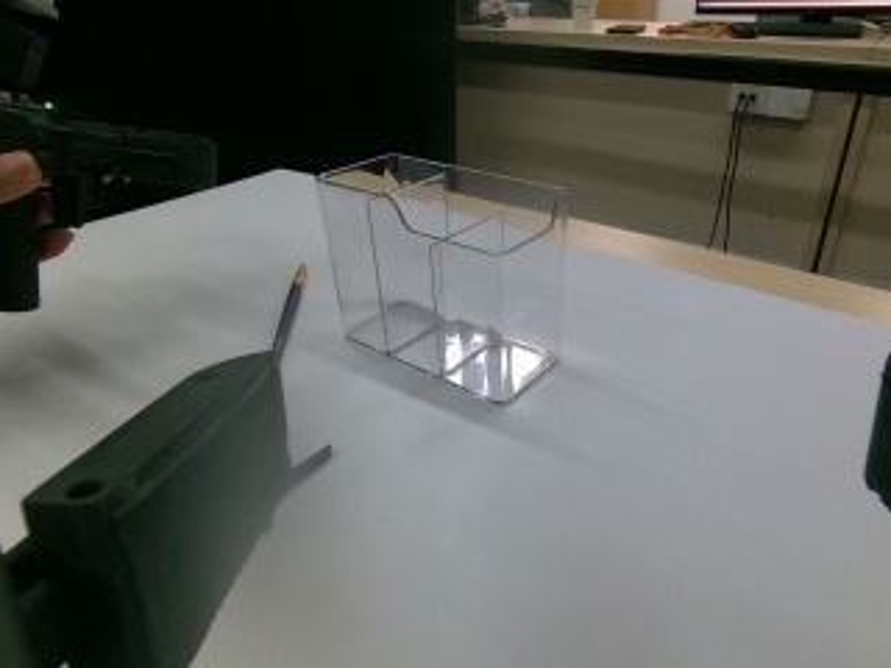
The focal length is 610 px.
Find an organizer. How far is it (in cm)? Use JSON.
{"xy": [441, 243], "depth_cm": 28.5}
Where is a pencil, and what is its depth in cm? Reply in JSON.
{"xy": [302, 271], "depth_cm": 44.5}
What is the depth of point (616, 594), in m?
0.218
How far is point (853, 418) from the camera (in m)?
0.302
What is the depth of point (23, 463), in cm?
27.9
